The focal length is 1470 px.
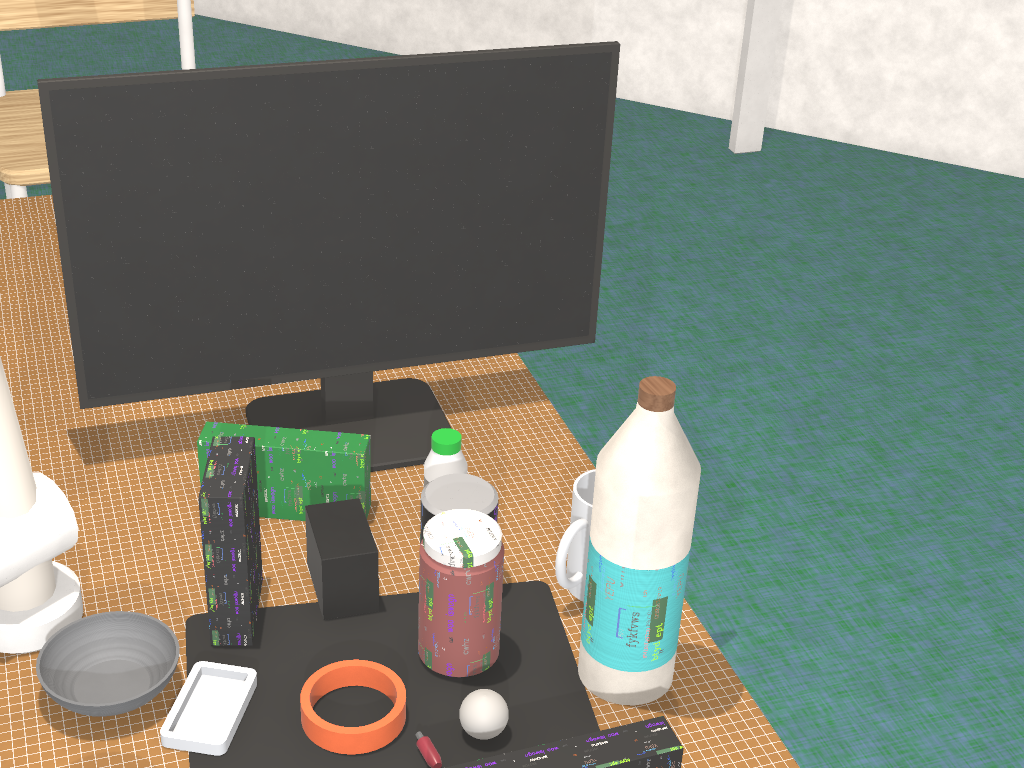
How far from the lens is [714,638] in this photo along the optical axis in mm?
2328

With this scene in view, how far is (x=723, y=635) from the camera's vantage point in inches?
91.93

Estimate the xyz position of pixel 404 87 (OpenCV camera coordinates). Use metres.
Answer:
(-0.108, -0.298, 1.475)

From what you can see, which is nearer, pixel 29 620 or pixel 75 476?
pixel 29 620

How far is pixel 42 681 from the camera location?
1260 mm

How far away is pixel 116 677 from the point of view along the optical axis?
1.315 metres

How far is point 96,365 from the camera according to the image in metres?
1.526

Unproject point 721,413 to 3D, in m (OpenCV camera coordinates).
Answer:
(0.414, 0.058, 2.897)

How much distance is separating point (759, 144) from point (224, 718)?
3.070m

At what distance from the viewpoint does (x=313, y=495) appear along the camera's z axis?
151.0 cm

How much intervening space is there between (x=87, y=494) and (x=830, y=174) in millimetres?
2810

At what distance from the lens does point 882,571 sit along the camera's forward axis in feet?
8.178

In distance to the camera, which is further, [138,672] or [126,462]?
[126,462]

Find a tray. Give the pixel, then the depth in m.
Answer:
[209,708], 1.288 m

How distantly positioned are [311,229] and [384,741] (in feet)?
1.791

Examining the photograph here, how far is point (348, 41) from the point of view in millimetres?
4664

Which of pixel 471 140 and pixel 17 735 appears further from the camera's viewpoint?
pixel 471 140

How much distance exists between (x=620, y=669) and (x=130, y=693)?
0.435 m
